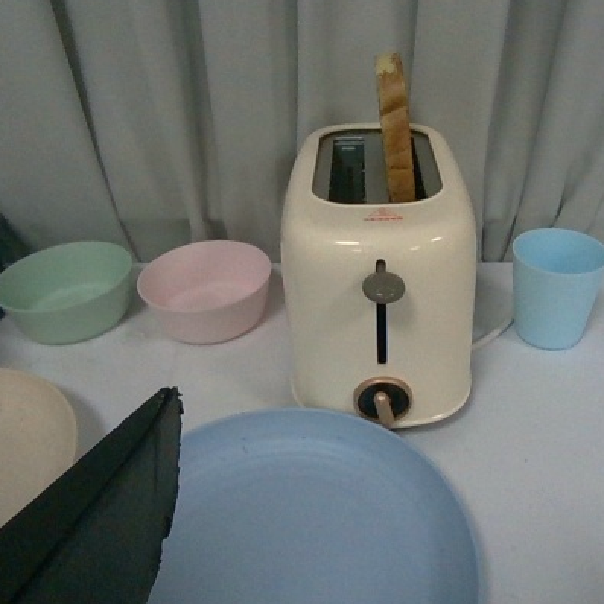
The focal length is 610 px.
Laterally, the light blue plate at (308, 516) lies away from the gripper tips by 3.7 centimeters left.
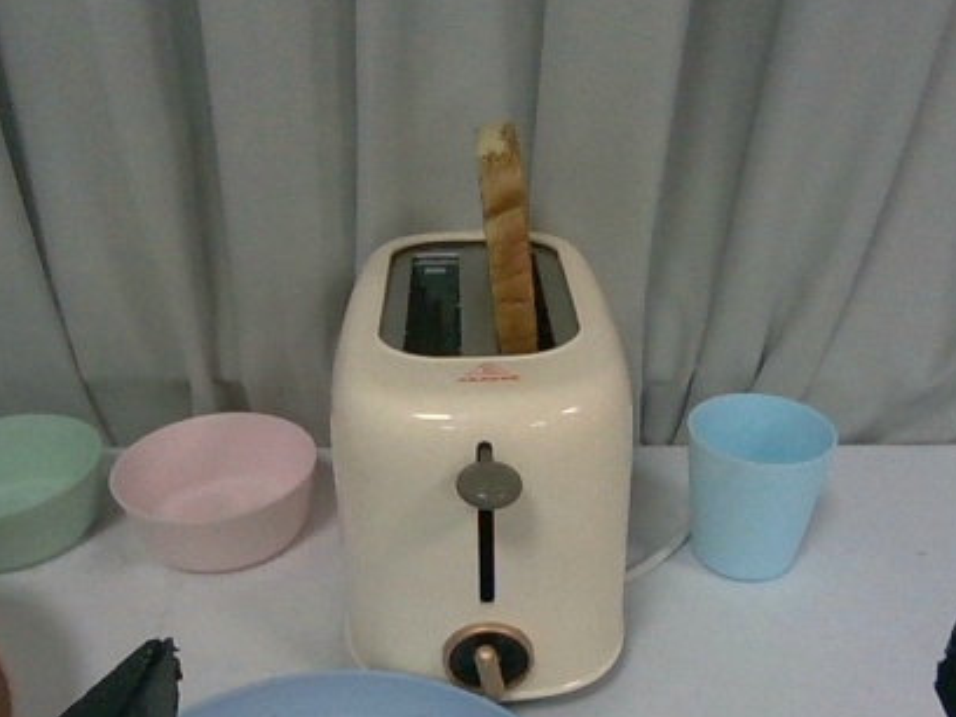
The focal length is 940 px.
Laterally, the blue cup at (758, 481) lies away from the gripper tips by 14.8 centimeters right.
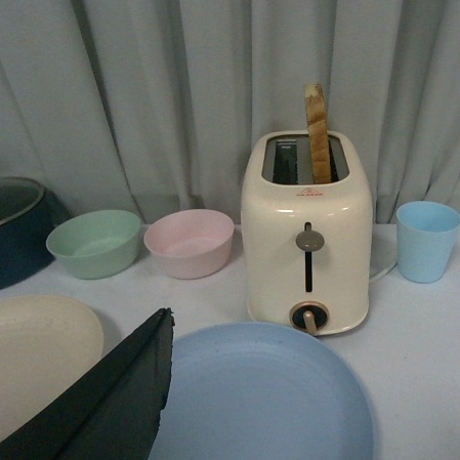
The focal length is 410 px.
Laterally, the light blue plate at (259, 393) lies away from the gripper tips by 3.6 centimeters left.
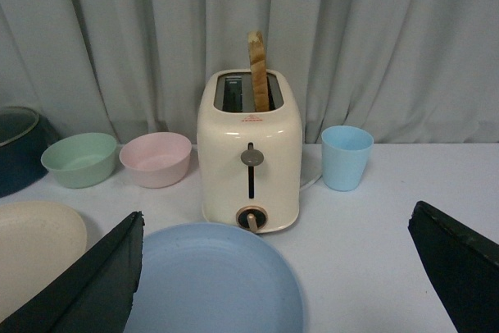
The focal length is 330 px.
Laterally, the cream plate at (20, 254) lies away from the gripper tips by 28.2 centimeters left.
